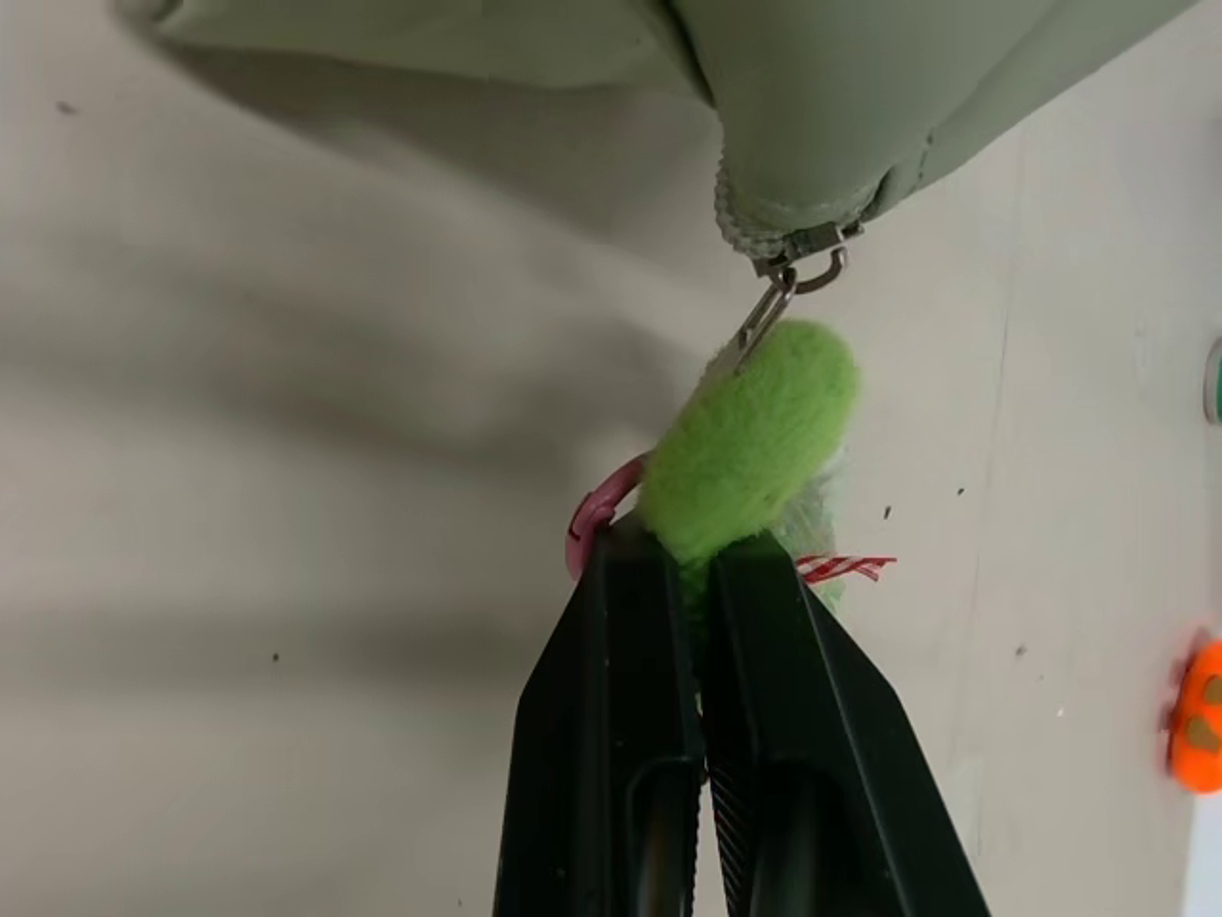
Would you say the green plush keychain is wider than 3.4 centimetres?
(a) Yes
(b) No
(b) No
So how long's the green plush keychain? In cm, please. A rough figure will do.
3 centimetres
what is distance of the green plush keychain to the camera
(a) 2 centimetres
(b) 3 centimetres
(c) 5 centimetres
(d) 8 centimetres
(d) 8 centimetres
